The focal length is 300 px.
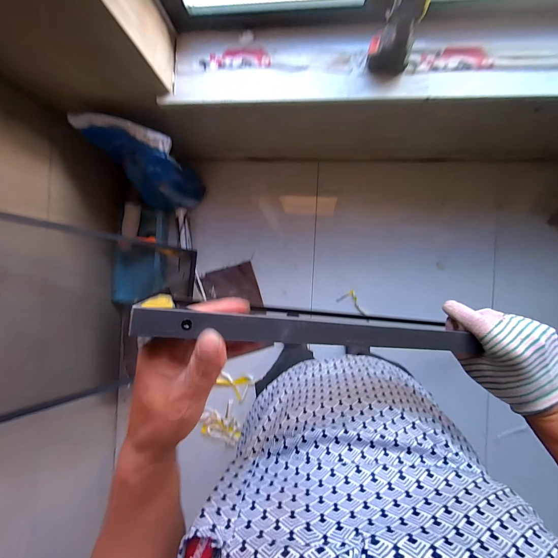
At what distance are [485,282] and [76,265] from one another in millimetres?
1629

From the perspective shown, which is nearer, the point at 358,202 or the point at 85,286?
the point at 85,286

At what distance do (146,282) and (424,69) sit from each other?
130.5cm

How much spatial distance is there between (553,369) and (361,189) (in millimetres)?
1152

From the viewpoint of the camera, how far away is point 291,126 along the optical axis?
131.3 cm

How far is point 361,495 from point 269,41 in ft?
3.649

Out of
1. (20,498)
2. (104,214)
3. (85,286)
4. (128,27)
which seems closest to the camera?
(128,27)

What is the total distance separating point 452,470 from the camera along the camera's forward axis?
250mm

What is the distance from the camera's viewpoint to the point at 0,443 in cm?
86.5

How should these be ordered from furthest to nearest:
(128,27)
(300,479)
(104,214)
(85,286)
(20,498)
(104,214), (85,286), (20,498), (128,27), (300,479)

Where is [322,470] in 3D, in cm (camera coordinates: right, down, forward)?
(3.9, 17.1, 26.7)

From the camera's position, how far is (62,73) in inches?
38.20

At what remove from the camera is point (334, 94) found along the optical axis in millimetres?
891

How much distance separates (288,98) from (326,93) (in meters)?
0.113

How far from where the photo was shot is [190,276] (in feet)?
4.660

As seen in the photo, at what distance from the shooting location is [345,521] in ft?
0.704

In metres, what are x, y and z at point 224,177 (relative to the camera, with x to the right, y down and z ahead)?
(-0.256, -0.481, 1.413)

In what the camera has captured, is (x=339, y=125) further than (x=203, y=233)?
No

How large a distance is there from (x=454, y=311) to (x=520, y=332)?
64 millimetres

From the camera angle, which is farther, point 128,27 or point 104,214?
point 104,214

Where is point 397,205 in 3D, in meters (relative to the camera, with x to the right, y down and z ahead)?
(0.529, -0.330, 1.334)

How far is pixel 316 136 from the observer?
1.314m

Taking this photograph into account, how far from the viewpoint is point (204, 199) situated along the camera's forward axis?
1430 mm
